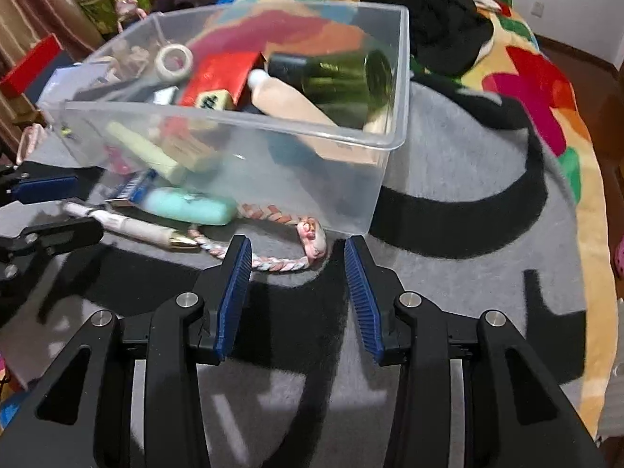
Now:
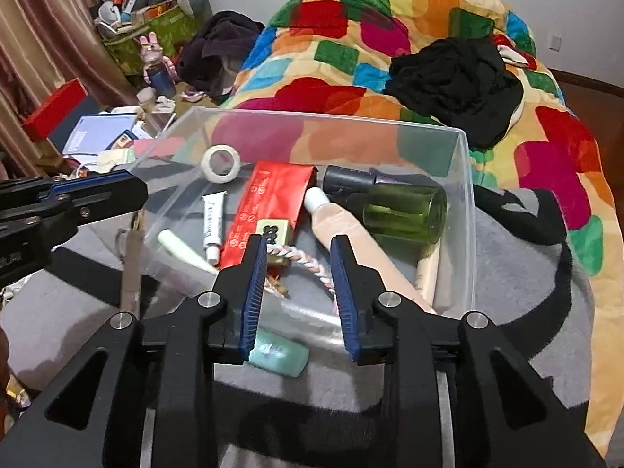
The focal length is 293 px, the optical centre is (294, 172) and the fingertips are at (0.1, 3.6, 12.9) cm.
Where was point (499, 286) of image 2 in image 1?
[458, 162]
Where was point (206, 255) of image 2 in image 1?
[149, 133]
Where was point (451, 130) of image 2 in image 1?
[394, 9]
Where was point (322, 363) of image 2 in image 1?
[259, 226]
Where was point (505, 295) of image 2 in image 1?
[465, 172]
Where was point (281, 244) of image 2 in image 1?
[218, 109]
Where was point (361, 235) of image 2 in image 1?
[299, 100]
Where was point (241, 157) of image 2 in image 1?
[193, 55]
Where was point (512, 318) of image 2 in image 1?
[478, 197]
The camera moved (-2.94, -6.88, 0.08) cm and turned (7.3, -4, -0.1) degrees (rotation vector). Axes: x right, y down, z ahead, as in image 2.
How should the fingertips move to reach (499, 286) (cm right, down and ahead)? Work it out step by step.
Match in image 1: (458, 162)
Lens distortion: too large to triangulate
Estimated depth ≈ 16.4 cm
Right of the camera ≈ 15.0 cm
Down from the camera ≈ 8.3 cm
Offset = (right, down, depth) − fingertips = (15.0, 8.3, 16.4) − (0.1, 3.6, 12.9) = (14.9, 4.7, 3.5) cm
Between the fingers? no
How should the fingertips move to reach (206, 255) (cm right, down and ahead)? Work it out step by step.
Match in image 1: (149, 133)
Lens distortion: too large to triangulate
Estimated depth ≈ 21.9 cm
Right of the camera ≈ -7.0 cm
Down from the camera ≈ 6.5 cm
Offset = (right, down, depth) − fingertips = (-7.0, 6.5, 21.9) − (0.1, 3.6, 12.9) = (-7.1, 2.9, 9.0) cm
Between the fingers? no
